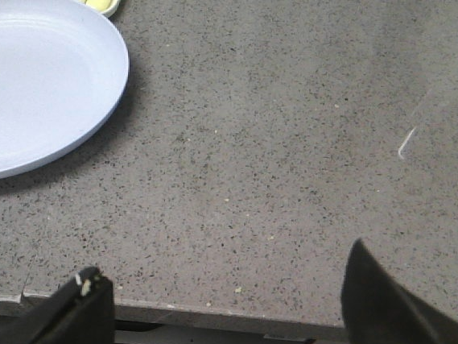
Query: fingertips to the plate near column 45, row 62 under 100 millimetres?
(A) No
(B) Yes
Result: A
